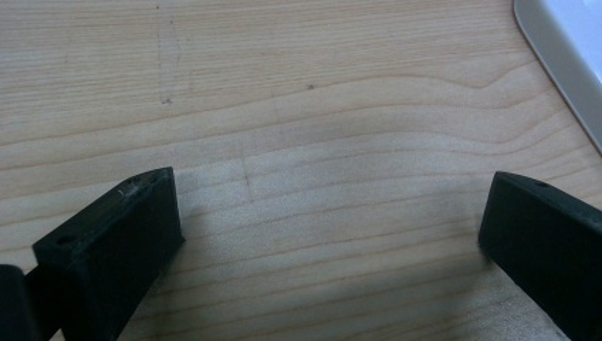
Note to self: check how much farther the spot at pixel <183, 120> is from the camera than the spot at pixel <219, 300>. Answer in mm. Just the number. 25
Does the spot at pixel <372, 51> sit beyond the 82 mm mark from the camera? yes
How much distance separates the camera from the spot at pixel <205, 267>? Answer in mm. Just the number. 92
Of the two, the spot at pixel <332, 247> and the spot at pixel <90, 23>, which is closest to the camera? spot at pixel <332, 247>
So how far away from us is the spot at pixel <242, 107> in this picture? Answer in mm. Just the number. 115
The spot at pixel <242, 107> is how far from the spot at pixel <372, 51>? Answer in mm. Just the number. 59
